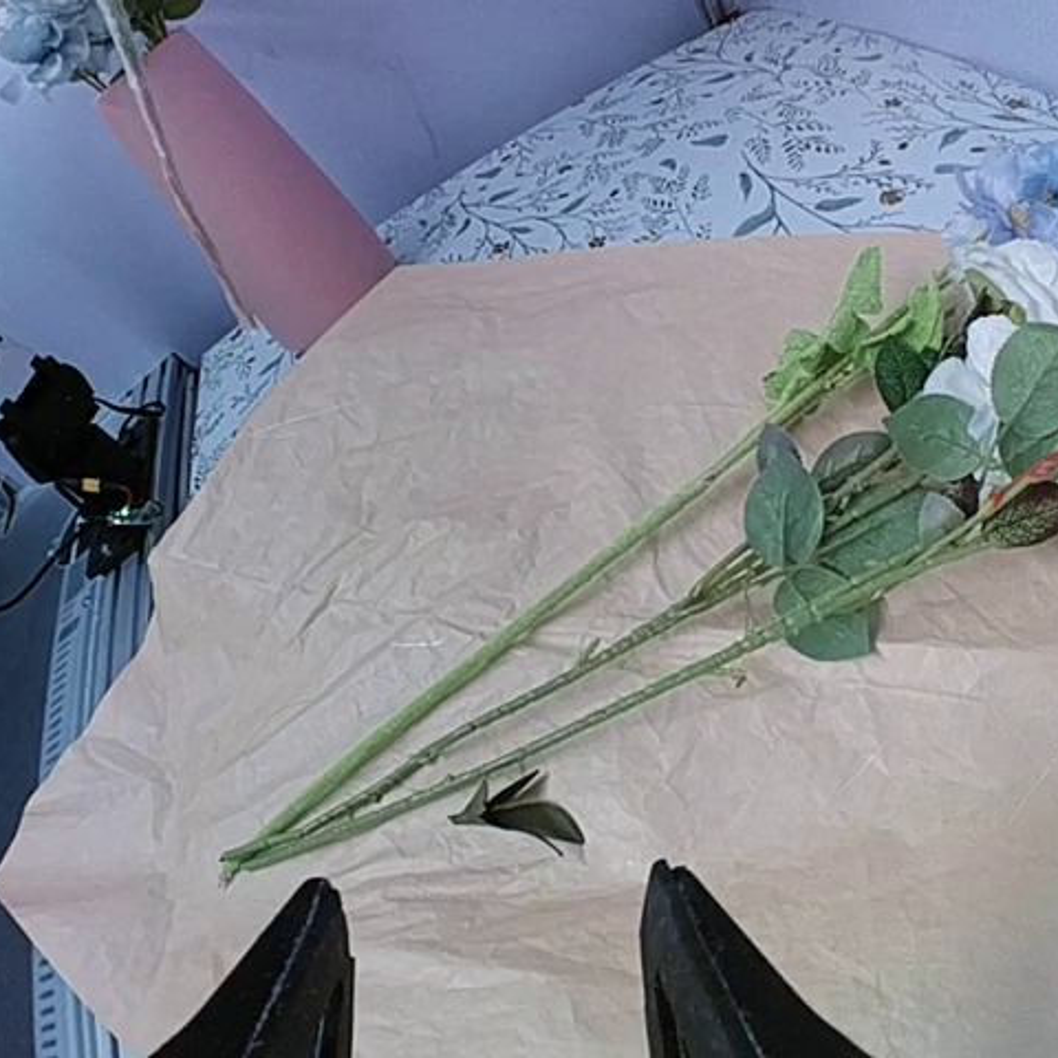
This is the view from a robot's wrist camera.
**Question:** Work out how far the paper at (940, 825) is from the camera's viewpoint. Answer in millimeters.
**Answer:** 194

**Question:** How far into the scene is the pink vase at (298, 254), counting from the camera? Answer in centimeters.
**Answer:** 52.6

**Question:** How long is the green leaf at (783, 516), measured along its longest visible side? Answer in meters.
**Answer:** 0.043

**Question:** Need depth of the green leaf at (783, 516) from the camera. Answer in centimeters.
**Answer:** 26.6

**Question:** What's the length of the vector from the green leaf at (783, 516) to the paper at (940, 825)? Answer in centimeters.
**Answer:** 12.6

